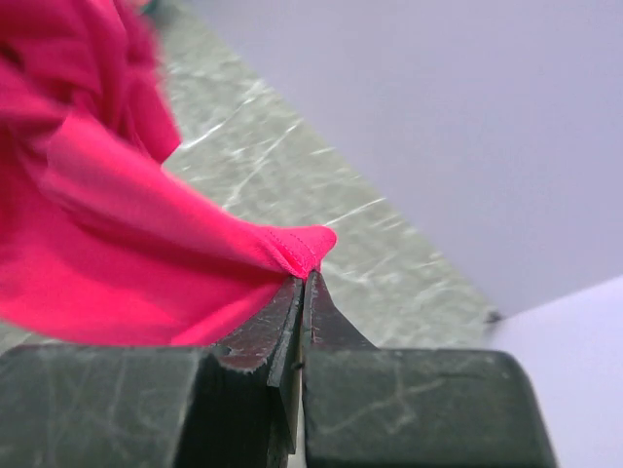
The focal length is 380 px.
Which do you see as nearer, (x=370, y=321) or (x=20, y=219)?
(x=20, y=219)

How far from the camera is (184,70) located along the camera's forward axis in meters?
0.716

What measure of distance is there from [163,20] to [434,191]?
0.632 m

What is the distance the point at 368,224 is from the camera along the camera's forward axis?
734 millimetres

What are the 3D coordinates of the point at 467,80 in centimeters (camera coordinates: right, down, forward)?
(23.3, -23.7, 59.4)

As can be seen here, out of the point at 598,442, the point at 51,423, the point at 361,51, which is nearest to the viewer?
the point at 51,423

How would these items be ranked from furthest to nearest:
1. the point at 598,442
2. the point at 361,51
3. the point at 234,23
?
the point at 234,23 > the point at 361,51 > the point at 598,442

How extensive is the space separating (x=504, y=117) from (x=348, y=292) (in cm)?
37.2

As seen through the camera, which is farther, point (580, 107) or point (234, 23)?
point (234, 23)

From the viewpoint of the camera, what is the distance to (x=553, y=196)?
2.009ft

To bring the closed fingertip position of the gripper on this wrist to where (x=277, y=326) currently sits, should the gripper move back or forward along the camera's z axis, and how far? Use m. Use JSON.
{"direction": "back", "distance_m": 0.059}

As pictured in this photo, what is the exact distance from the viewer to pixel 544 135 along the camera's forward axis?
573mm

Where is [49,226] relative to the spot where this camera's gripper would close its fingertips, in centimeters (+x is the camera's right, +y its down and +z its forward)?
(-13.8, -2.1, 5.3)

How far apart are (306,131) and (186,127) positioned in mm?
237

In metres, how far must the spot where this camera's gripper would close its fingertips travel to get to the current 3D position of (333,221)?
0.553

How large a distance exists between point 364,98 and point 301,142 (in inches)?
5.79

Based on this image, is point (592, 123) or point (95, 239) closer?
point (95, 239)

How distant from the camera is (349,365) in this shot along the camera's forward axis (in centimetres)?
3.3

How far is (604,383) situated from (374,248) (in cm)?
38.5

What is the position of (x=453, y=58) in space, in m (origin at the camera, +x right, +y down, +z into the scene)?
(0.208, -0.268, 0.589)

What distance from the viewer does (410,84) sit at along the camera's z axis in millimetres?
650

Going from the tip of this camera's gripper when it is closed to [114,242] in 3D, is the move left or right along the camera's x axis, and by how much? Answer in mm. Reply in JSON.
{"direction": "left", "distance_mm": 99}

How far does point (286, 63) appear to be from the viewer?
0.772 metres

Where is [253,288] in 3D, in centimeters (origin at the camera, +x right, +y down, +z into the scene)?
(-2.9, 2.5, 16.9)

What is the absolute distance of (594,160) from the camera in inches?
21.77

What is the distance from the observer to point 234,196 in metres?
0.635

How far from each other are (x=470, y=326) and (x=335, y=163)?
0.411 m
